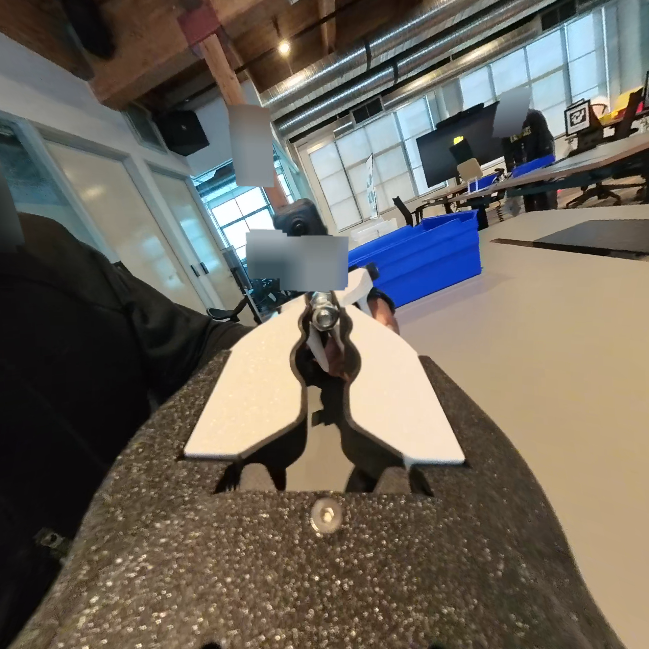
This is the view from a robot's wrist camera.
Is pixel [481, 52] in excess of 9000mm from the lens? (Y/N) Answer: N
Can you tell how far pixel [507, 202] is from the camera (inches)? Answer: Roughly 116.8in
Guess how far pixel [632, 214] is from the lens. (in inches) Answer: Roughly 16.9in
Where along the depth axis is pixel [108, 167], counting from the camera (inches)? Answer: Roughly 102.3in
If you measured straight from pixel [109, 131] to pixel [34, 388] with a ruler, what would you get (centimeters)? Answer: Roughly 358.7cm
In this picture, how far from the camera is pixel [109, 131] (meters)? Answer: Roughly 2.642m
